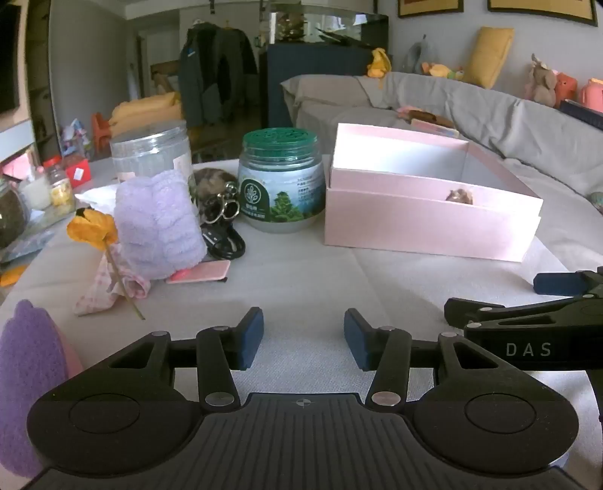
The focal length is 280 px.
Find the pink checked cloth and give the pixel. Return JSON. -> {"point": [109, 283]}
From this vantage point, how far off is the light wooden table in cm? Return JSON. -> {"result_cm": null}
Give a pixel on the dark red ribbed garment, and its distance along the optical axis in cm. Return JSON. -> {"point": null, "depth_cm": null}
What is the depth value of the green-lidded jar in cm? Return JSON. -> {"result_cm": 22.1}
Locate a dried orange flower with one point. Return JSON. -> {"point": [92, 226]}
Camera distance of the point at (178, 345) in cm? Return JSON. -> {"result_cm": 8.5}
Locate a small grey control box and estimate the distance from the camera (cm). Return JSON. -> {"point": null, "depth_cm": null}
